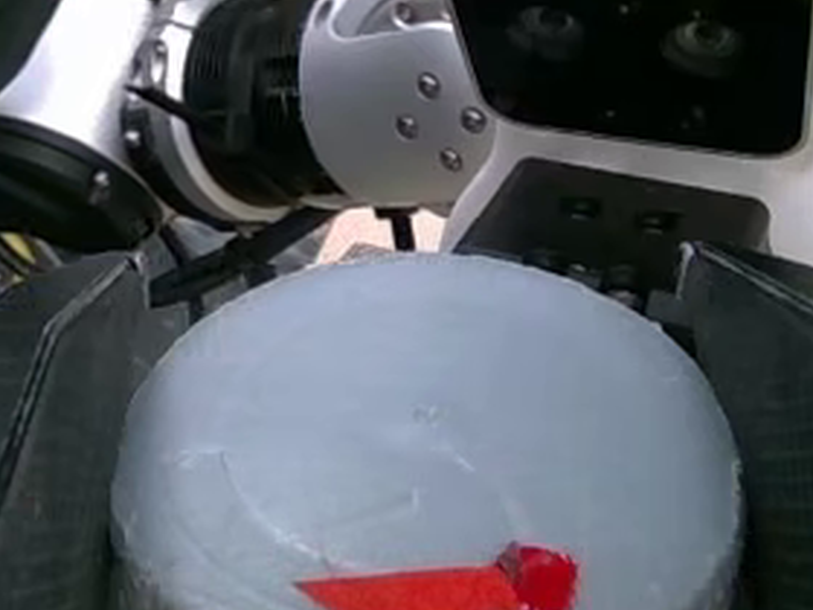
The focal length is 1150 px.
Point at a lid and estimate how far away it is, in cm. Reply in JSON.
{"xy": [402, 413], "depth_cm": 8.7}
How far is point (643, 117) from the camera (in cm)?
14.5
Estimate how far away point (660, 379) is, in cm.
9.2
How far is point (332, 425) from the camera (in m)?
0.09
